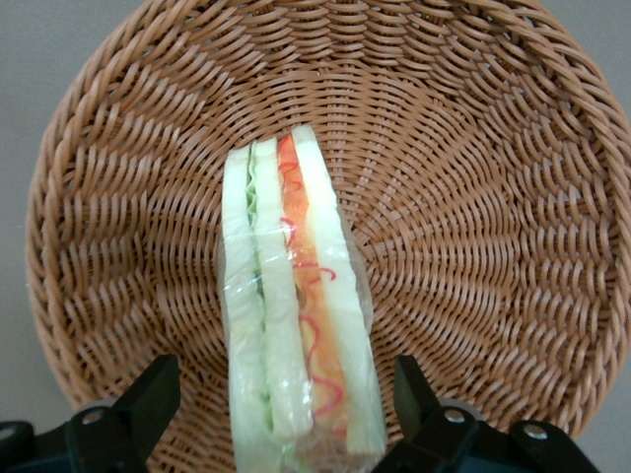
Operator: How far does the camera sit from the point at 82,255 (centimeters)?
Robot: 18.9 centimetres.
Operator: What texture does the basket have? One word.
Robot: woven
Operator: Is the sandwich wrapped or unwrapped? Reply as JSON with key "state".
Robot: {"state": "wrapped"}
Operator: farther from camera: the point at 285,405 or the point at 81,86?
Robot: The point at 81,86.
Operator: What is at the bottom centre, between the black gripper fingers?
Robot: a wrapped sandwich
